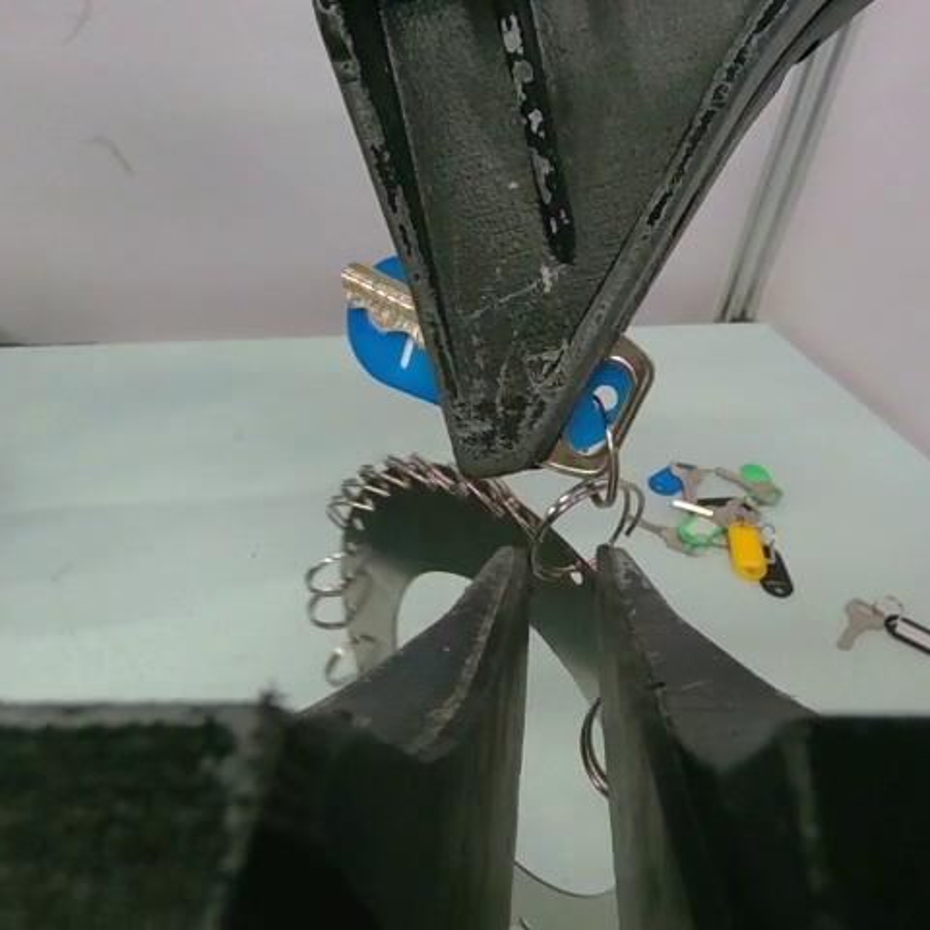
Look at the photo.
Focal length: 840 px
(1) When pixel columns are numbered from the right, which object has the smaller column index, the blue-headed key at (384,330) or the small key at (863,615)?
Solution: the small key
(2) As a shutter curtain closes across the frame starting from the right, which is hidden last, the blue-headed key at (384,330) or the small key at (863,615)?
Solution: the blue-headed key
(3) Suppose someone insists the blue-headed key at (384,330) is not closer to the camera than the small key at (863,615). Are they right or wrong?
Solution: wrong
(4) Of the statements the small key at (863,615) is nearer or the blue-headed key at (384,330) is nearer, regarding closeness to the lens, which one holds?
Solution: the blue-headed key is nearer
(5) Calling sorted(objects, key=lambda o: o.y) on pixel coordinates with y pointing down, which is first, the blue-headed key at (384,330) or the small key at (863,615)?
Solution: the blue-headed key
